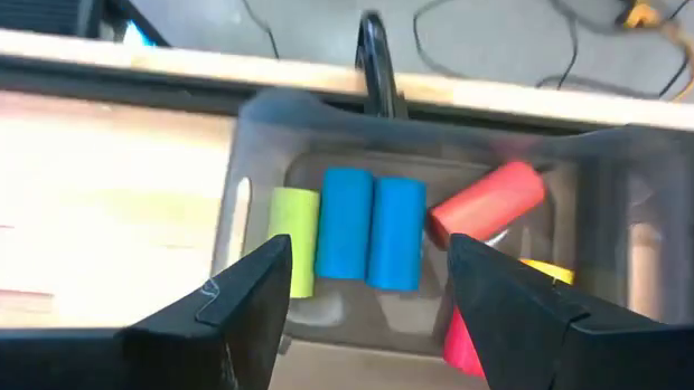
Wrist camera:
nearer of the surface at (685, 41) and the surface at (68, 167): The surface at (68, 167)
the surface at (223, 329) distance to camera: 6 cm
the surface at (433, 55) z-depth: 114 cm
